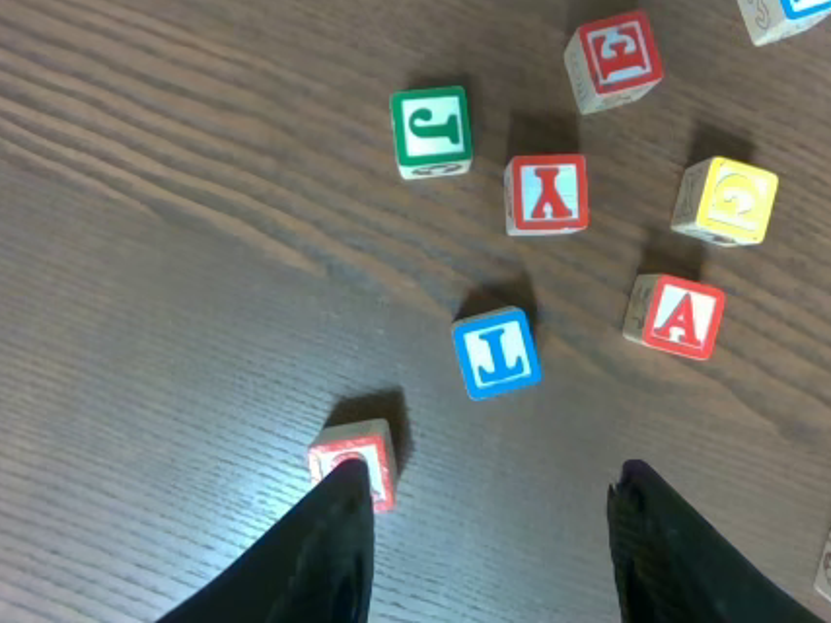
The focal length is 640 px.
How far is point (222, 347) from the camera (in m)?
0.274
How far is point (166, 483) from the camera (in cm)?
27.1
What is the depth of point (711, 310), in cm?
25.9
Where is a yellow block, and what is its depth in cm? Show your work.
Position in the image: (740, 187)
Opposite edges: (727, 237), (747, 165)
Span in the image = √((747 − 727)² + (237 − 165)²) = 75 px
Real span ≈ 3.1 cm
Depth = focal length × real span ÷ span in the image = 640 × 3.1 ÷ 75 = 26.5 cm
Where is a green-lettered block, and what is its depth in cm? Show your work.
Position in the image: (429, 109)
Opposite edges: (428, 90), (436, 176)
Span in the image = √((436 − 428)² + (176 − 90)²) = 86 px
Real span ≈ 3.4 cm
Depth = focal length × real span ÷ span in the image = 640 × 3.4 ÷ 86 = 25.3 cm
